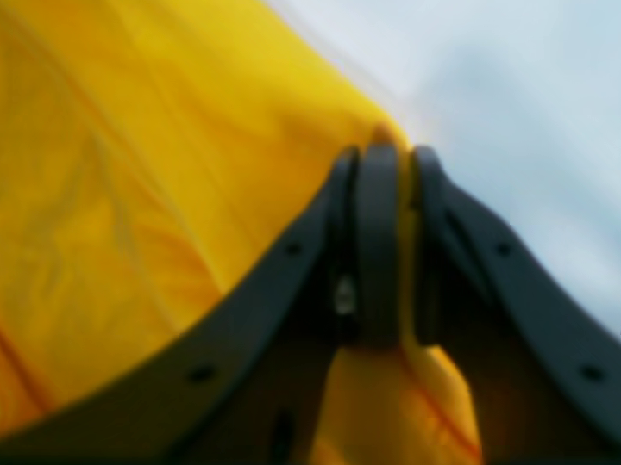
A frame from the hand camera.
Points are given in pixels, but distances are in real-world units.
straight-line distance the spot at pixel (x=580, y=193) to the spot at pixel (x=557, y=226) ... 1.2cm.
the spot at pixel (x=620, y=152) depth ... 11.8cm.
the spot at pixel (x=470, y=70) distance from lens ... 13.1cm.
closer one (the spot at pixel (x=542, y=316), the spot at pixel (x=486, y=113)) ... The spot at pixel (x=542, y=316).
